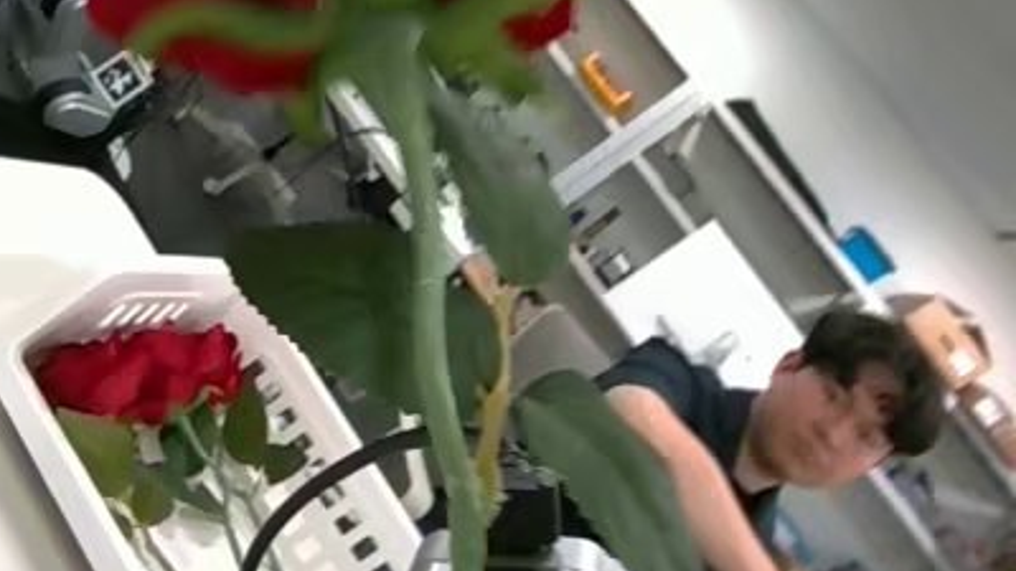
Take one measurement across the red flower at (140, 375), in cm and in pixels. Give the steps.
True size: about 6.1 cm
Edges: (137, 334), (144, 420)
Size in the image = sqrt((144 - 137)^2 + (420 - 334)^2) = 86 px
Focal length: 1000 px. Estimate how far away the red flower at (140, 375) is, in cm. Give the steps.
Distance from the camera = focal length * true size / size in the image = 1000 * 6.1 / 86 = 70.9 cm
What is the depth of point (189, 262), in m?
0.762
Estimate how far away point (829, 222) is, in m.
5.288
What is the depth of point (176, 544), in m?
0.709
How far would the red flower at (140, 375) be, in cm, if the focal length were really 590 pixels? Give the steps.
Distance from the camera = focal length * true size / size in the image = 590 * 6.1 / 86 = 41.8 cm
